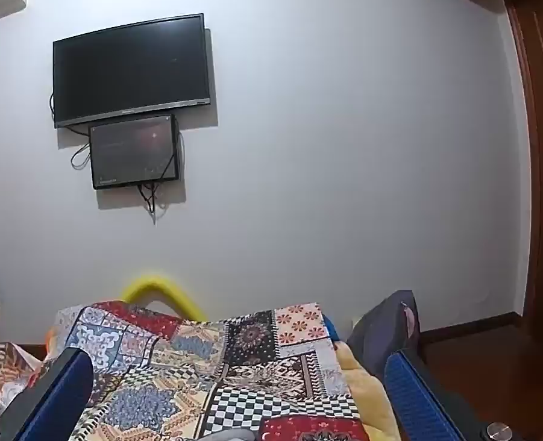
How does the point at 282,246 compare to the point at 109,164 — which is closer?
the point at 109,164

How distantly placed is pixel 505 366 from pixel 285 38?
1.917m

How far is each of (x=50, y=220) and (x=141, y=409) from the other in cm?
136.8

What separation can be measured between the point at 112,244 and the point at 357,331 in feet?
3.985

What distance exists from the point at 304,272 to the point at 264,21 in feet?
3.937

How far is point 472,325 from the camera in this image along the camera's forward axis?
74.47 inches

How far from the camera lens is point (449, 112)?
5.671 feet

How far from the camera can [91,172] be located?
4.885ft

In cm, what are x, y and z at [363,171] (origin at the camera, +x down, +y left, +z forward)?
(-23.3, -43.4, 170.5)

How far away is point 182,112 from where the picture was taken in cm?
158.2

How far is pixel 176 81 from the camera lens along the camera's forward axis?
4.913 ft

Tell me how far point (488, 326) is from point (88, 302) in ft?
7.337

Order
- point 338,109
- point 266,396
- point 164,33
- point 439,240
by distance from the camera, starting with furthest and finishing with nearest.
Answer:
1. point 439,240
2. point 338,109
3. point 164,33
4. point 266,396

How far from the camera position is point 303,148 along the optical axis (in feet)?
5.449

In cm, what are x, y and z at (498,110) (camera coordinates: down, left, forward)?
(-64.2, -129.2, 176.4)

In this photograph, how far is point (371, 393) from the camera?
664 mm

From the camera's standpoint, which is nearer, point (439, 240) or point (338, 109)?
point (338, 109)

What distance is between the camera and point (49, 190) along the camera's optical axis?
60.60 inches

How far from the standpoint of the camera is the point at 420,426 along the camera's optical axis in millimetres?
92

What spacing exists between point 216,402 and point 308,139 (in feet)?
4.309

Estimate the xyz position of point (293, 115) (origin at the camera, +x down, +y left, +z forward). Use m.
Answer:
(-0.473, -0.106, 1.640)

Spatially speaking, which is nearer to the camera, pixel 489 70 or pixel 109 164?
pixel 109 164

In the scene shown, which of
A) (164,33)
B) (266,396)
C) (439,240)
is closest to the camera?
(266,396)
